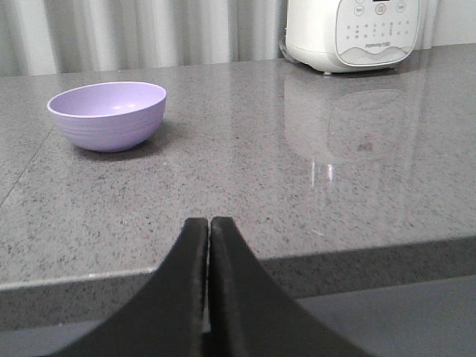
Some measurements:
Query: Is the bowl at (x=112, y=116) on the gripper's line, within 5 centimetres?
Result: no
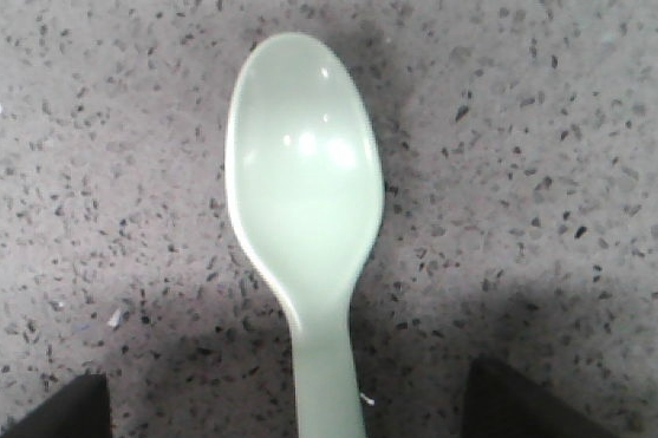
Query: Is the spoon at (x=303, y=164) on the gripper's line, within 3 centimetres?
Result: no
